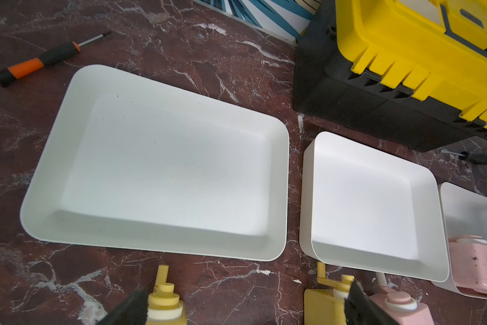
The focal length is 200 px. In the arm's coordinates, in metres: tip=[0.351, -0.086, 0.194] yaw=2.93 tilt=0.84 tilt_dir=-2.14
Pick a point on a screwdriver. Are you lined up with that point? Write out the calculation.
Screwdriver: pixel (68, 49)
Where the gripper would land if lowered straight down: (194, 267)
Error right in the image: about -0.176 m
Error up in the image: about 0.248 m
Image right, in the arm's axes = (cos(yaw), sin(yaw)) = (cos(2.93), sin(2.93)) = (-0.978, 0.210)
Image up, in the arm's axes = (-sin(yaw), cos(yaw)) = (-0.210, -0.978)
Move = error right * image right + error up * image up = -0.176 * (-0.978, 0.210) + 0.248 * (-0.210, -0.978) = (0.120, -0.280) m
New position = tip + move = (0.351, -0.086) + (0.120, -0.280) = (0.471, -0.366) m
Distance to move = sqrt(0.120^2 + (-0.280)^2) = 0.305 m
Lined up (within 0.02 m)? 0.305 >= 0.02, so no
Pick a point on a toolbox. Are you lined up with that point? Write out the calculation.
Toolbox: pixel (420, 72)
Where the gripper would land if lowered straight down: (194, 267)
Error right in the image: about 0.233 m
Error up in the image: about 0.211 m
Image right, in the arm's axes = (cos(yaw), sin(yaw)) = (cos(2.93), sin(2.93)) = (-0.978, 0.210)
Image up, in the arm's axes = (-sin(yaw), cos(yaw)) = (-0.210, -0.978)
Move = error right * image right + error up * image up = 0.233 * (-0.978, 0.210) + 0.211 * (-0.210, -0.978) = (-0.272, -0.157) m
New position = tip + move = (0.351, -0.086) + (-0.272, -0.157) = (0.079, -0.243) m
Distance to move = sqrt((-0.272)^2 + (-0.157)^2) = 0.314 m
Lined up (within 0.02 m)? 0.314 >= 0.02, so no
